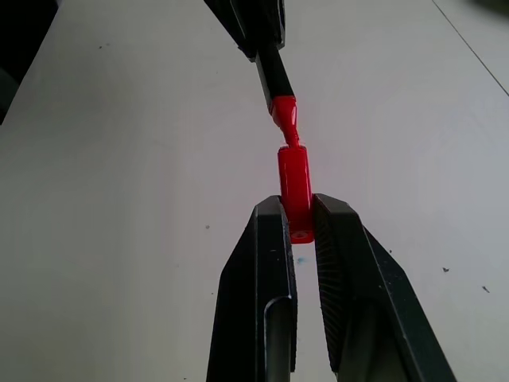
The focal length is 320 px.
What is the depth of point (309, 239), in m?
0.10
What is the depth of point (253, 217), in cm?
7.8
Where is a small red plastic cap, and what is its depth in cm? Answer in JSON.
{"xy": [292, 158], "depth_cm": 10.2}
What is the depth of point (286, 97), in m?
0.11
